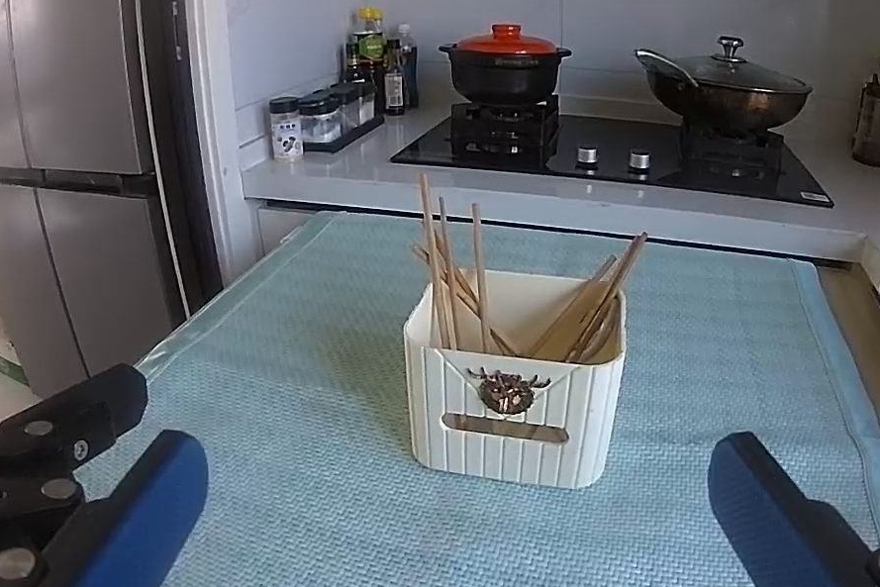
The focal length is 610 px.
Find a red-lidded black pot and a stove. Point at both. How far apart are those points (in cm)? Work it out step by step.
Red-lidded black pot: pixel (501, 66), depth ≈ 105.6 cm
Stove: pixel (484, 138), depth ≈ 111.0 cm
Offset across the image ≈ 12.5 cm
Depth offset = 111.0 − 105.6 = 5.4 cm
Straight-line distance = √(offset across the image² + depth offset²) = √(12.5² + 5.4²) = 13.6 cm
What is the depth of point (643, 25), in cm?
124.9
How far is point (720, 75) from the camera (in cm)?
92.9
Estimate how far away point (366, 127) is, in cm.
124.1
